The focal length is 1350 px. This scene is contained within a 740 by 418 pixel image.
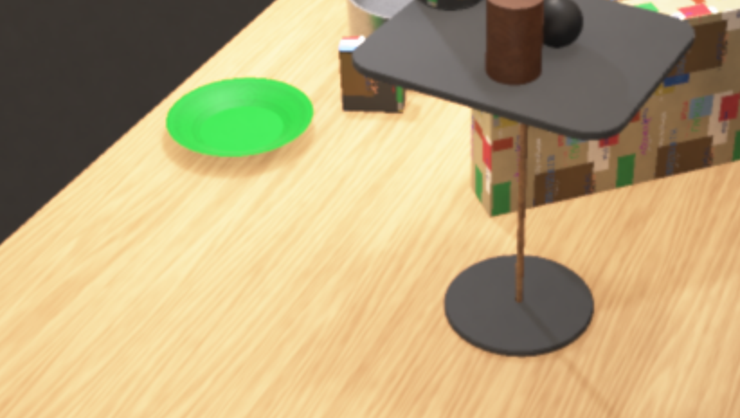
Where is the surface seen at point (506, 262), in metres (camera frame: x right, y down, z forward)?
(0.132, 0.052, 1.306)

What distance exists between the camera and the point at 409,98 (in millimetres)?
1565

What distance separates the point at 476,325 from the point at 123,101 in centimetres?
184.5

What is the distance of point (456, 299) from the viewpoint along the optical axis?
126.6 centimetres

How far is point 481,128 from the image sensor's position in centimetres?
133.9

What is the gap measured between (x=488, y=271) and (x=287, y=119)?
1.138 ft

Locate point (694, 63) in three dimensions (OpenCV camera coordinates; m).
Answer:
(0.327, -0.146, 1.340)

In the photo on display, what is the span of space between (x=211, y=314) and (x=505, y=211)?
12.36 inches

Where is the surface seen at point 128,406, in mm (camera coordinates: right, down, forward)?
(-204, 168, 1190)

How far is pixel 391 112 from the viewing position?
1539 millimetres

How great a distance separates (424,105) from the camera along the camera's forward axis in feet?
5.090

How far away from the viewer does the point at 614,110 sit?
3.301 feet

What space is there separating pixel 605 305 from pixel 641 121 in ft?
0.704

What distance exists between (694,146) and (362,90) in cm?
37.7

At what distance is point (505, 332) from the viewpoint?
48.30 inches

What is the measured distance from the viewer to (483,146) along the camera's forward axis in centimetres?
134.5

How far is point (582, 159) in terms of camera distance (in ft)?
4.489
